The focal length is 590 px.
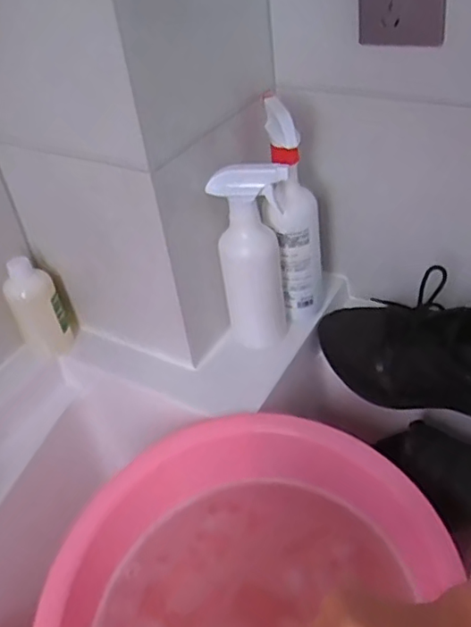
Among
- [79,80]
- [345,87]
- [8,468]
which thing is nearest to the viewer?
[79,80]

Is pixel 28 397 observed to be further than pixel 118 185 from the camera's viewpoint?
Yes

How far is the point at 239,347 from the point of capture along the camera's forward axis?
723 millimetres

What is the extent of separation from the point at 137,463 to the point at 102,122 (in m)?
0.350

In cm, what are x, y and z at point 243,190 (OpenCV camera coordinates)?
(0.9, -12.9, 60.3)

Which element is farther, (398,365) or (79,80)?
(398,365)

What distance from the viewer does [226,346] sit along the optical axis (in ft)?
2.367

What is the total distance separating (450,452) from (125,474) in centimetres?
33.8

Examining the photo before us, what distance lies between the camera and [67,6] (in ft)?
1.553

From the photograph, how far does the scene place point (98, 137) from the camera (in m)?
0.550

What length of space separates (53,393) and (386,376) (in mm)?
409

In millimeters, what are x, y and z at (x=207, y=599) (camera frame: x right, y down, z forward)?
(-25, 270, 584)

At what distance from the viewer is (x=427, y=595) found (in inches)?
21.13

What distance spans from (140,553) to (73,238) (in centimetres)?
34.7

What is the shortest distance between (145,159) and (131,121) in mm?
37

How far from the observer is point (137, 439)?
76.7 centimetres

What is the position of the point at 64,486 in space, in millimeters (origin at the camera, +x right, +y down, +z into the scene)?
(-206, 208, 745)

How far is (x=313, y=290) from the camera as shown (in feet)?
2.396

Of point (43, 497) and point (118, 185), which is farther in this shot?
point (43, 497)

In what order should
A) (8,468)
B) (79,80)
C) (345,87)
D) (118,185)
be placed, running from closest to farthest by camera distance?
(79,80)
(118,185)
(345,87)
(8,468)

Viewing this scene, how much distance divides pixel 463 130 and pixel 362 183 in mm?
152

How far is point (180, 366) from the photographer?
2.363ft

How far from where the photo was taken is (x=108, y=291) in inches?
28.30
